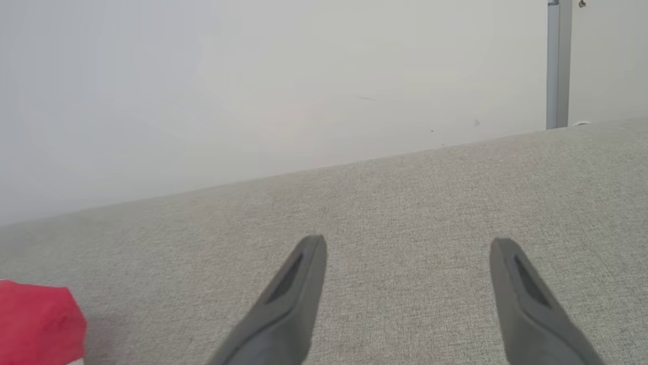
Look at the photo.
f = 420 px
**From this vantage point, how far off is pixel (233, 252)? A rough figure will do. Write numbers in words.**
three hundred twenty-seven millimetres

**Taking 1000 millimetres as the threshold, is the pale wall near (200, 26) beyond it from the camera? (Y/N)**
N

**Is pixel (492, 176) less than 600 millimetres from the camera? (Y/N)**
Y

